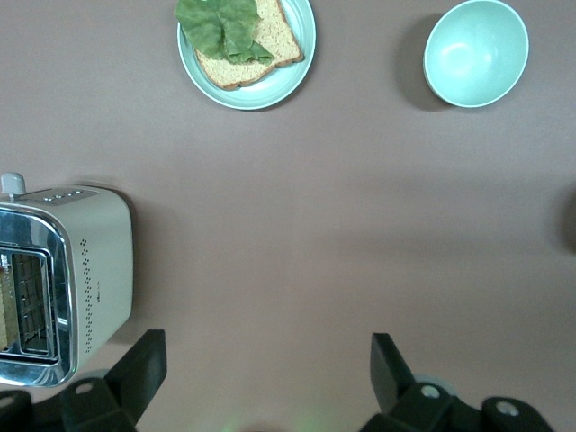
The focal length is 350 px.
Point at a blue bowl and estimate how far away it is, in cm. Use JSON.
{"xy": [477, 47], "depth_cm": 49.9}
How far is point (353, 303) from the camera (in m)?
0.608
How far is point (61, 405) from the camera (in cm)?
9.8
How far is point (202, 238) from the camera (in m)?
0.596
